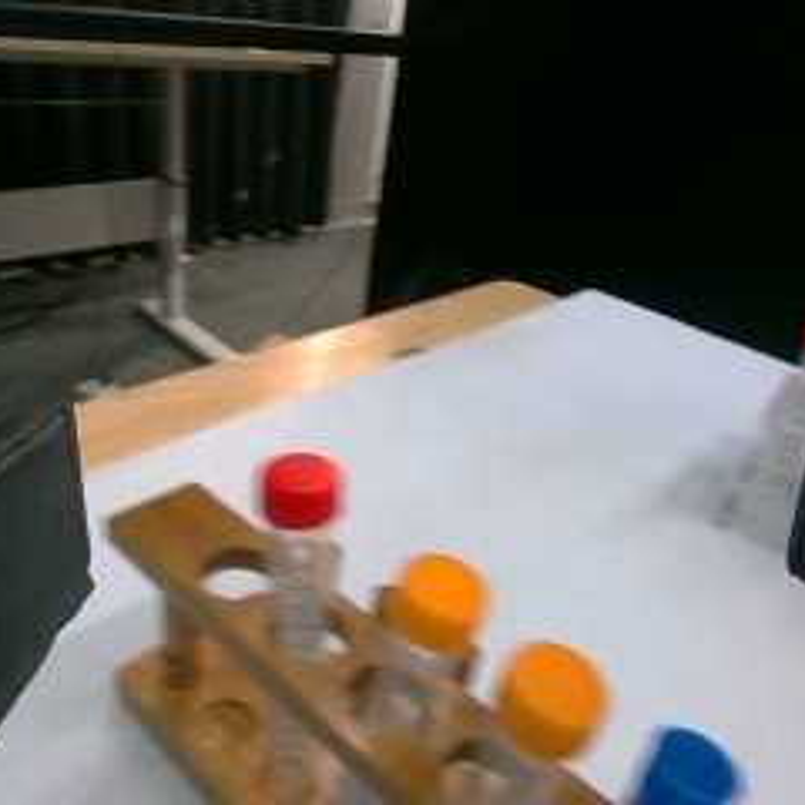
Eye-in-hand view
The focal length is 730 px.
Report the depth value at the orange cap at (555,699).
13.9 centimetres.
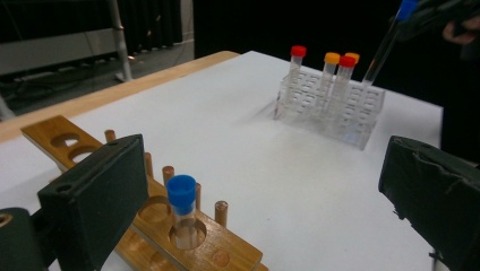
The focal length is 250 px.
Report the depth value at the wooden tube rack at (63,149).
20.7 centimetres.
